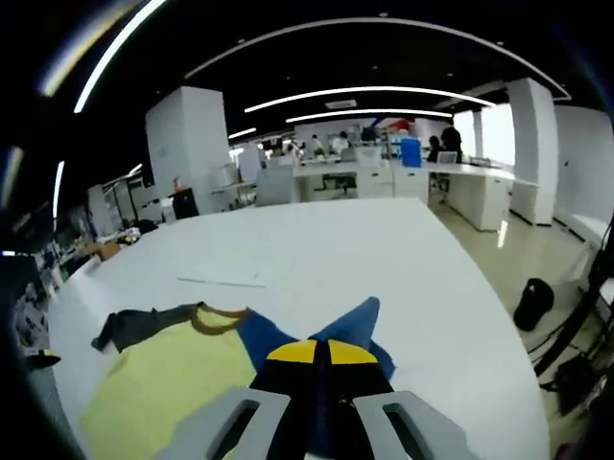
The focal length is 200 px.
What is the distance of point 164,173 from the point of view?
2.327 metres

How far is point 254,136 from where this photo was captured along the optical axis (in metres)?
5.461

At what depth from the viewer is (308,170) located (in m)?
2.499

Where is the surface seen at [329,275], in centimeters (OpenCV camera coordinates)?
(2.4, 5.8, 40.9)

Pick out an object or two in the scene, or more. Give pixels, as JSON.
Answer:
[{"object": "blue sleeve", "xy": [350, 331]}]

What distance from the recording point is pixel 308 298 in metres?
0.355

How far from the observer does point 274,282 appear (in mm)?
412

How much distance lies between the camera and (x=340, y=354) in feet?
0.282

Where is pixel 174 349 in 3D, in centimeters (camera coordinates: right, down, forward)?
(-24.2, 17.3, 24.8)

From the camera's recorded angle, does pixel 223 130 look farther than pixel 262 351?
Yes

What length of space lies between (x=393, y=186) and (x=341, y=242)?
5.718 feet

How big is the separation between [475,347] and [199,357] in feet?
1.321

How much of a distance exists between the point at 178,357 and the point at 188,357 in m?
0.021

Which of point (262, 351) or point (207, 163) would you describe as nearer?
point (262, 351)

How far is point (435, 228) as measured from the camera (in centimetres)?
53.9

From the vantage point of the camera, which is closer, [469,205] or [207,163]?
[469,205]

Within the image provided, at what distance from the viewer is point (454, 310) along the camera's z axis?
0.264m

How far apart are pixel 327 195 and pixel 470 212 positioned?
2629mm
